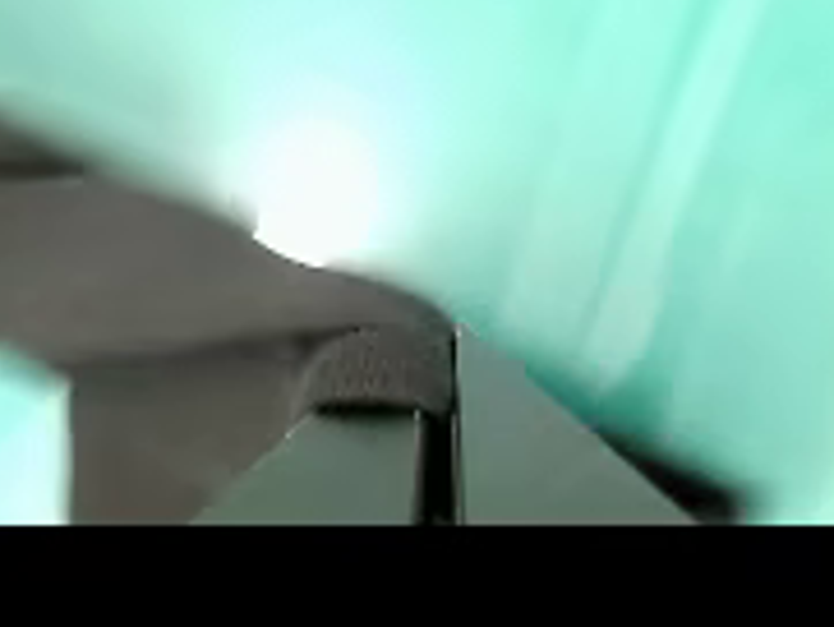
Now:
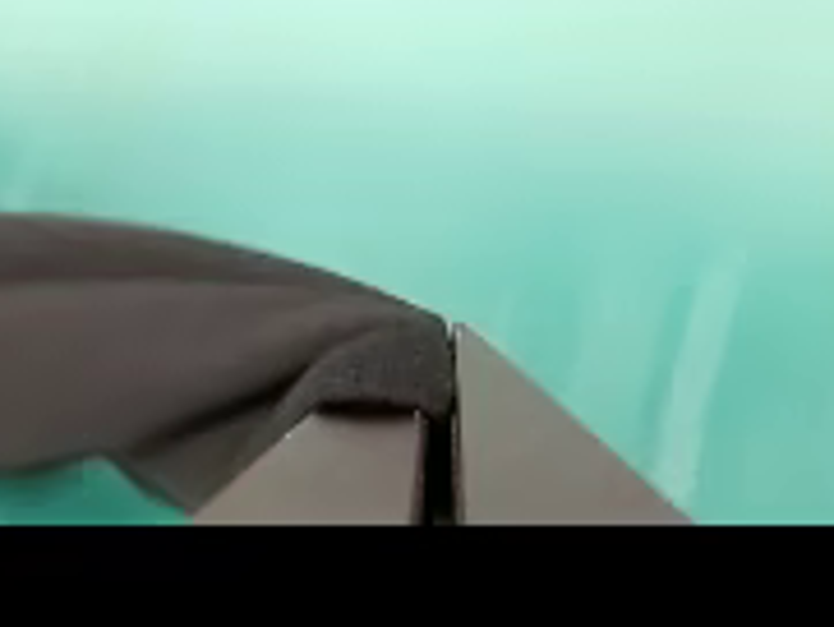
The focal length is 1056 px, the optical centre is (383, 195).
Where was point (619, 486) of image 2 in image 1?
on the gripper
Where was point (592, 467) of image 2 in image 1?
on the gripper
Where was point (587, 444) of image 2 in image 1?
on the gripper
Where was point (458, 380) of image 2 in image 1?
on the gripper
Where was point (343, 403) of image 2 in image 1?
on the gripper
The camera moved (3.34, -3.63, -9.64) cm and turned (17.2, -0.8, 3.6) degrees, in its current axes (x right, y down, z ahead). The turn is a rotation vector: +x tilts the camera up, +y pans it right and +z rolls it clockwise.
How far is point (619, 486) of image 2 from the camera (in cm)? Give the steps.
In image 1: it moves with the camera, so can't triangulate
Depth ≈ 10.8 cm
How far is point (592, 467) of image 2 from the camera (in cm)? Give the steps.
In image 1: it moves with the camera, so can't triangulate
Depth ≈ 11.2 cm
